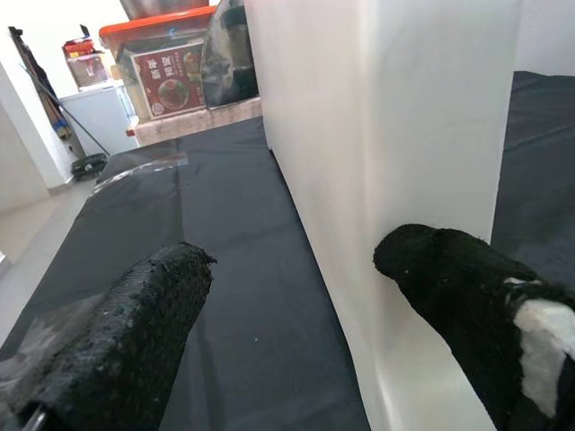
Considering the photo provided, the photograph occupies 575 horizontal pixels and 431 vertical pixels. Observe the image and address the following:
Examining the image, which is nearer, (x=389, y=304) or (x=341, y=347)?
(x=389, y=304)

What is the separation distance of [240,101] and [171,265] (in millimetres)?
1122

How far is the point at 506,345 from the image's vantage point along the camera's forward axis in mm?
62

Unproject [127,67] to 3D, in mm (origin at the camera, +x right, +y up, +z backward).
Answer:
(-471, 423, -1051)

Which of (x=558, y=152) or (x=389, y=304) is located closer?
(x=389, y=304)

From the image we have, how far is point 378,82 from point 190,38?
1.128 meters

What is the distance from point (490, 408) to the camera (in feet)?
0.226

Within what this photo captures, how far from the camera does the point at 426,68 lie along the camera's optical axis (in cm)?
8.3

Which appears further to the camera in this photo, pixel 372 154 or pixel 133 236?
pixel 133 236

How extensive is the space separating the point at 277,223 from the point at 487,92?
273mm

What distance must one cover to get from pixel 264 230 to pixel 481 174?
0.846 ft

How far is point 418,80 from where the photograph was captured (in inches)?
3.31

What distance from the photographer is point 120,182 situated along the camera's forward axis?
0.569m

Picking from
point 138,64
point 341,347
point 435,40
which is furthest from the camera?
point 138,64

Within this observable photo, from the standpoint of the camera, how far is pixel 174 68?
1.074 metres

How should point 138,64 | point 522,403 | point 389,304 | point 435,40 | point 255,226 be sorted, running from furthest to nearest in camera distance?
point 138,64 → point 255,226 → point 389,304 → point 435,40 → point 522,403

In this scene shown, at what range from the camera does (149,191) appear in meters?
0.504

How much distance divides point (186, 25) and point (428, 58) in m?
1.134

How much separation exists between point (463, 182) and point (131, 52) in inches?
45.52

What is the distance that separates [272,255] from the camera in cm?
30.1

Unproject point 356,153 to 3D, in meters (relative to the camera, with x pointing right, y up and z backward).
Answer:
(0.019, 0.018, -0.106)

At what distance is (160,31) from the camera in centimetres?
103.4

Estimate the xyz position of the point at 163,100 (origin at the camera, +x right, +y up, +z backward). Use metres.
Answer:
(-0.383, 0.344, -1.100)
